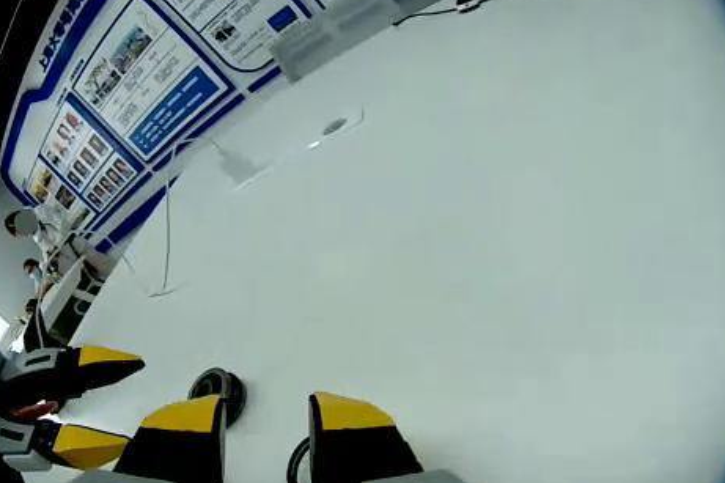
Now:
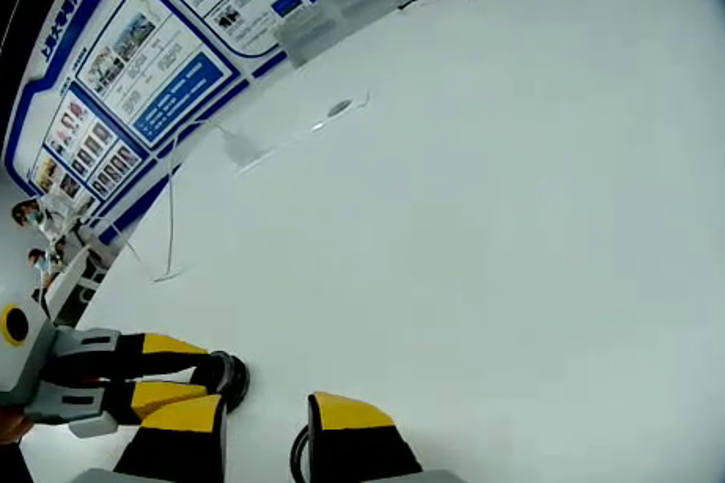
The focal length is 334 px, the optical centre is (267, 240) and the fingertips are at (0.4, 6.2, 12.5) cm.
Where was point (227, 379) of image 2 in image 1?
[226, 394]
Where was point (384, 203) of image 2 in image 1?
[380, 221]
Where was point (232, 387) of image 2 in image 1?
[229, 401]
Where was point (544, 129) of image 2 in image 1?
[537, 147]
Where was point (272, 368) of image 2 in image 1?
[270, 383]
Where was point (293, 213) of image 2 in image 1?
[290, 230]
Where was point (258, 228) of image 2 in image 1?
[256, 245]
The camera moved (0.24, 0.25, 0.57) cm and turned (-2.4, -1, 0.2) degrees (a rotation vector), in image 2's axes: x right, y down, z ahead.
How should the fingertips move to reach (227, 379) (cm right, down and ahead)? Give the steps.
Same point in image 1: (226, 394)
Lens distortion: small
With the camera's turn undone = (226, 394) rotated by (2.4, 1, -0.2) degrees = (233, 377)
Parallax in x = 233 − 227 = 6 px, too small to triangulate
Depth ≈ 19.4 cm
Right of the camera ≈ -2.5 cm
Down from the camera ≈ 8.6 cm
Offset = (right, down, depth) − fingertips = (-2.5, 8.6, 19.4) − (0.4, 6.2, 12.5) = (-2.9, 2.4, 6.9) cm
Would the fingertips close on that exact spot? no
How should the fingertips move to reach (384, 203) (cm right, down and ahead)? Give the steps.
Same point in image 1: (380, 221)
Lens distortion: small
With the camera's turn undone = (380, 221) rotated by (2.4, 1, -0.2) degrees = (387, 206)
Parallax in x = 387 − 384 = 3 px, too small to triangulate
Depth ≈ 23.3 cm
Right of the camera ≈ 8.5 cm
Down from the camera ≈ -2.7 cm
Offset = (right, down, depth) − fingertips = (8.5, -2.7, 23.3) − (0.4, 6.2, 12.5) = (8.1, -8.9, 10.8) cm
Would the fingertips close on that exact spot? no
